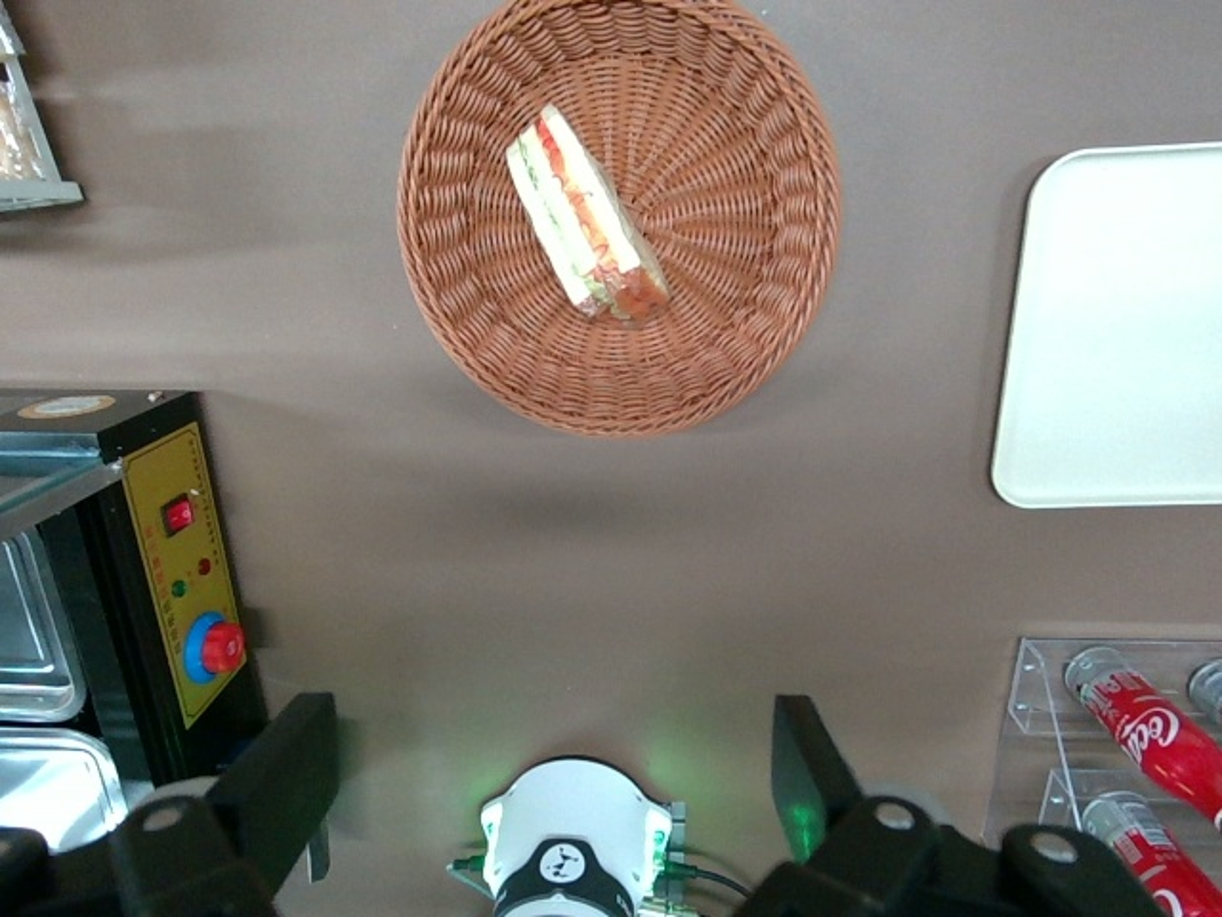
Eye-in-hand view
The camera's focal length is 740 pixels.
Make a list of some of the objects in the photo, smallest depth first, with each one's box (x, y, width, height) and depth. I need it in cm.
- wrapped sandwich: [506, 105, 164, 216], 43.1 cm
- brown wicker basket: [399, 0, 439, 436], 50.2 cm
- red soda bottle: [1065, 648, 157, 183], 53.5 cm
- white tray: [993, 143, 229, 365], 56.3 cm
- metal container: [0, 529, 86, 193], 56.8 cm
- metal container: [0, 728, 128, 124], 59.5 cm
- red soda bottle: [1083, 793, 139, 124], 59.8 cm
- clear acrylic rack: [985, 638, 237, 247], 68.5 cm

